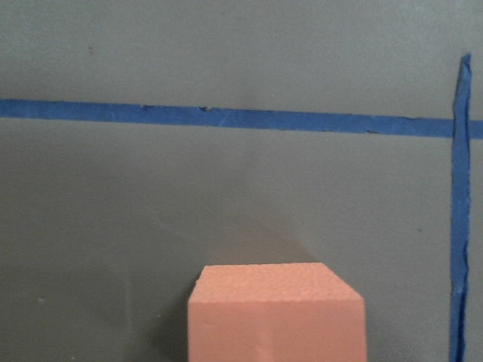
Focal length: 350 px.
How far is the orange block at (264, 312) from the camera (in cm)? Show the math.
Actual size ≈ 5.9 cm
Opposite edges: (187, 312), (364, 312)
Size in pixels = 364 - 187 = 177 px
Depth = focal length × actual size / size in pixels = 350 × 5.9 / 177 = 11.7 cm
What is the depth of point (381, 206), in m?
0.181
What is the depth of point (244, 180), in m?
0.181
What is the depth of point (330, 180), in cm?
18.1
